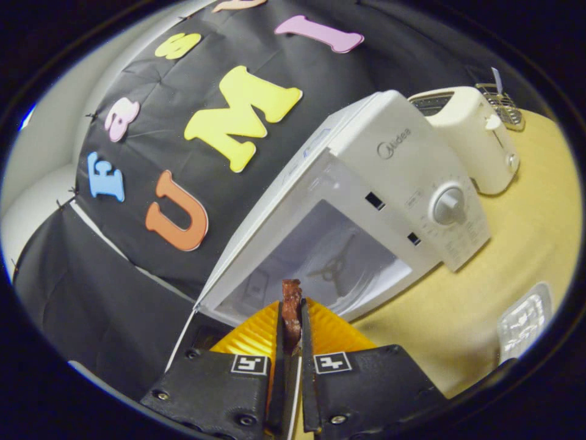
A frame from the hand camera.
1. Estimate how far the microwave at (x=379, y=177) lies from the point at (x=180, y=148) in the physical scene.
distance from the point at (x=180, y=148) to the microwave at (x=379, y=177) is roughly 62.2cm
2. What's the as-the-crow-flies distance from the point at (x=145, y=346) to the food at (x=291, y=292)?
As the crow flies, the point at (x=145, y=346) to the food at (x=291, y=292) is 91.7cm.
3. What's the z-distance of the microwave at (x=379, y=177) from the camera?
The camera depth at the microwave at (x=379, y=177) is 14.1cm.
4. Is the point at (x=145, y=346) or the food at (x=291, y=292) the nearer one?
Out of the point at (x=145, y=346) and the food at (x=291, y=292), closest to the camera is the food at (x=291, y=292).
5. how far away is the point at (x=253, y=255) from the camera in this shot
The camera is separated from the point at (x=253, y=255) by 19.6cm.
6. Is the camera closer to the point at (x=337, y=333) than to the point at (x=220, y=282)? True or false?
true
7. Which has the larger distance to the camera, the point at (x=180, y=148) or the point at (x=151, y=253)?
When the point at (x=180, y=148) and the point at (x=151, y=253) are compared by camera distance, the farther is the point at (x=151, y=253).
